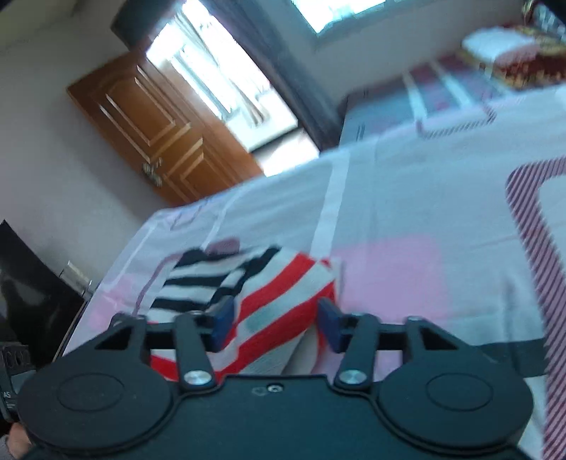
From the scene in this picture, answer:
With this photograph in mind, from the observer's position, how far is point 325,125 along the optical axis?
5.323 ft

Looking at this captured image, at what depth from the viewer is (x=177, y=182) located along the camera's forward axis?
1867 millimetres

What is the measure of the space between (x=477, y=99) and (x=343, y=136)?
0.62m

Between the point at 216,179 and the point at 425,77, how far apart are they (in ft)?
5.71

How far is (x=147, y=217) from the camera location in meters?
1.77

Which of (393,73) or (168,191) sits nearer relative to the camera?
(393,73)

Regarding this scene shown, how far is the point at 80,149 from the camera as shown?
1.36 m

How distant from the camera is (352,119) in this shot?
1167mm

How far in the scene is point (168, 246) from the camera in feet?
1.95

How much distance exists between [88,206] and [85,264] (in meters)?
0.39

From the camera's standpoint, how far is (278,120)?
348.7 centimetres

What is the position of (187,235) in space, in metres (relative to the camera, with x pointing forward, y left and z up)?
(0.561, 0.207, 0.014)

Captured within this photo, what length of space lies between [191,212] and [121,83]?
1.76 meters

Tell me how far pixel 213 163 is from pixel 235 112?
1.91 m

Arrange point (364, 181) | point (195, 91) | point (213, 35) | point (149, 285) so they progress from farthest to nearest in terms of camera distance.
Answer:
1. point (213, 35)
2. point (195, 91)
3. point (149, 285)
4. point (364, 181)

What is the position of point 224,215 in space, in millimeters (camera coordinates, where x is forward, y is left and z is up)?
(497, 109, 50)

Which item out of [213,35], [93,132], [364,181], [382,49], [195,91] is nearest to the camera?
[364,181]

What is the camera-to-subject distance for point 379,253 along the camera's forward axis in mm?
219

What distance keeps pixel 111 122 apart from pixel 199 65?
2198 millimetres

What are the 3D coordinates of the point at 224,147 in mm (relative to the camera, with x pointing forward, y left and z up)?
(2244, 513, 852)

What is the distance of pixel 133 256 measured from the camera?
692 mm

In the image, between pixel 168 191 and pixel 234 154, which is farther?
pixel 234 154
